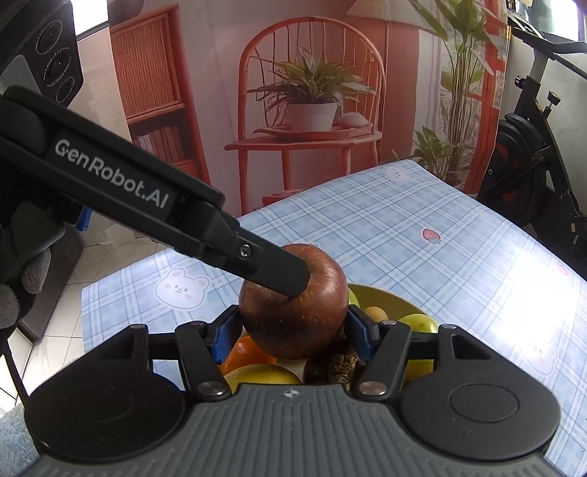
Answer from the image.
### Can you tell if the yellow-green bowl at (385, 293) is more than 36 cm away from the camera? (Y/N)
N

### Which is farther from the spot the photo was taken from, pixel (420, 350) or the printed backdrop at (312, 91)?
printed backdrop at (312, 91)

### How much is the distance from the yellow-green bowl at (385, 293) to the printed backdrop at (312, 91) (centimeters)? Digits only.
62

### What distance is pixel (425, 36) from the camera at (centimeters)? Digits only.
55

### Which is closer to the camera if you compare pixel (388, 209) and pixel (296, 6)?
pixel (388, 209)

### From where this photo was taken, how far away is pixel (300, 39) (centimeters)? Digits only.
55

